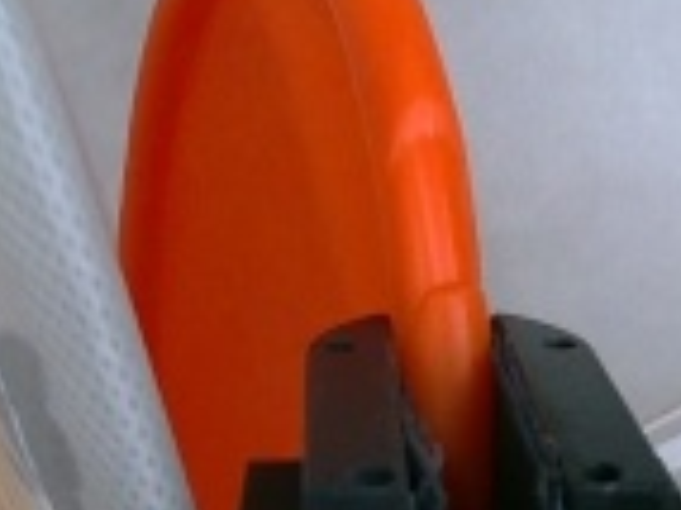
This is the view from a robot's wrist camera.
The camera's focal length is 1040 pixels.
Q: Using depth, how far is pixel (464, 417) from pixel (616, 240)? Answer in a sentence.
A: I'd say 221 mm.
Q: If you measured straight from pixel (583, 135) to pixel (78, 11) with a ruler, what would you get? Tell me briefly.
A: Around 144 mm, point to point.
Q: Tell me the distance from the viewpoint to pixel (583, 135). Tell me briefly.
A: Around 304 mm.
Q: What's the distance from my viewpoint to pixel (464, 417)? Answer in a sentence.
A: Pixel (464, 417) sits about 100 mm away.
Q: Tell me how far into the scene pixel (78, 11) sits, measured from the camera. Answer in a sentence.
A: Its depth is about 265 mm.
